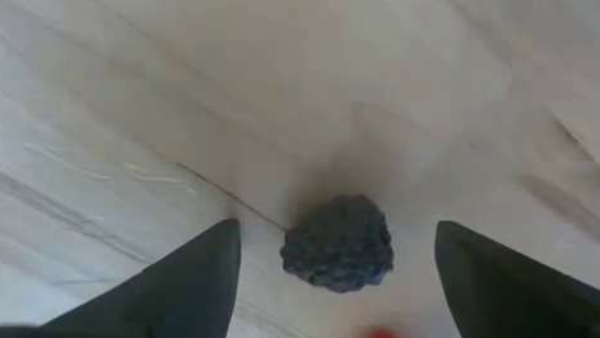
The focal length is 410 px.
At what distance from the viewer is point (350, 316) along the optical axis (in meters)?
0.123

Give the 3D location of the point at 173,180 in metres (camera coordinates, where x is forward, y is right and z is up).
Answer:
(0.099, -0.030, -0.003)

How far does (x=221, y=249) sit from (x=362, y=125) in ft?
0.139

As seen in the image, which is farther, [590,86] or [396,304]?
[396,304]

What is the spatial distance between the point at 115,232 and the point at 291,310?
52mm

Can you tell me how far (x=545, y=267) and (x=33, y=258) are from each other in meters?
0.114

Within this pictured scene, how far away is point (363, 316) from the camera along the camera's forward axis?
12.3 cm

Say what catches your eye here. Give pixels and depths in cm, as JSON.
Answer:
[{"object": "dark berry", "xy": [336, 244], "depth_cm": 10.0}]

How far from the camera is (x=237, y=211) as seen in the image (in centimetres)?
10.4

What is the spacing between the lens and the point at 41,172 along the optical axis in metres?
0.095

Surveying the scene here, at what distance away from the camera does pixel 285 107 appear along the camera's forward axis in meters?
0.094

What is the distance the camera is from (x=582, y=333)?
61 millimetres

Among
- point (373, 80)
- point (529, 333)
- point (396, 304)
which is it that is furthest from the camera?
point (396, 304)

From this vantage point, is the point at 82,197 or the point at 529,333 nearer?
the point at 529,333

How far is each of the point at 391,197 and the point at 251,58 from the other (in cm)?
4.9

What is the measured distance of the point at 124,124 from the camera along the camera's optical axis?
0.093 meters

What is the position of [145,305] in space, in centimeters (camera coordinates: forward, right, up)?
(6.1, -2.2, -2.0)

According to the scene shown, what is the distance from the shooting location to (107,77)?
0.088m
